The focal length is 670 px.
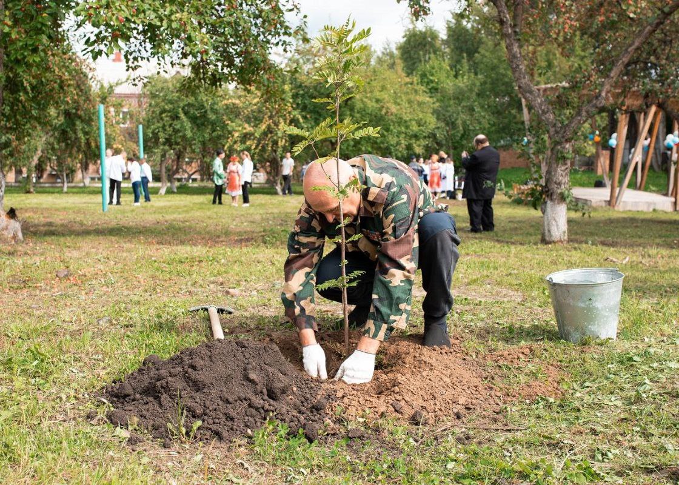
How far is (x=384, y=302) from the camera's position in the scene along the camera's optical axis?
360 cm

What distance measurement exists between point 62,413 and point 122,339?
126 centimetres

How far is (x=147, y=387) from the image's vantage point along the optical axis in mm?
3543

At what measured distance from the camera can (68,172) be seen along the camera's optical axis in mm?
35969

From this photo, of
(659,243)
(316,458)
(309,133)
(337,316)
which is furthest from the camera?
(659,243)

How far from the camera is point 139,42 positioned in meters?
10.3

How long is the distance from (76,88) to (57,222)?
7.07m

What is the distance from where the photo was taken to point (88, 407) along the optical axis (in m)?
3.45

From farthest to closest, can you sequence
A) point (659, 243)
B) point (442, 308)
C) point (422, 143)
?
point (422, 143), point (659, 243), point (442, 308)

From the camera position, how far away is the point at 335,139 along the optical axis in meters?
4.04

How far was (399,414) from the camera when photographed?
342cm

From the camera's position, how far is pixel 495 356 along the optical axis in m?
4.29

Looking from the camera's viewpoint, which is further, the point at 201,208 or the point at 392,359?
the point at 201,208

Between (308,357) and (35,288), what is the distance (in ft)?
13.5

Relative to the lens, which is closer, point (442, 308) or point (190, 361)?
point (190, 361)

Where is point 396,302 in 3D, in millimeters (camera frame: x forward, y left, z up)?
(3600, -306, -322)

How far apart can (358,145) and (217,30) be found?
1747 cm

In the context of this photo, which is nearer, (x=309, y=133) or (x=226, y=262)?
(x=309, y=133)

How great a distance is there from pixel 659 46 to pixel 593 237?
3.80m

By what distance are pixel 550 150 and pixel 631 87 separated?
13.8ft

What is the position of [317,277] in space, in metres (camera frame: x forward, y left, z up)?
(4.24, 0.14, -0.22)

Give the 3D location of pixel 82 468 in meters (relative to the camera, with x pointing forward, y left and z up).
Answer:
(2.80, 1.07, -0.94)

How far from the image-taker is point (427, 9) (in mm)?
10672
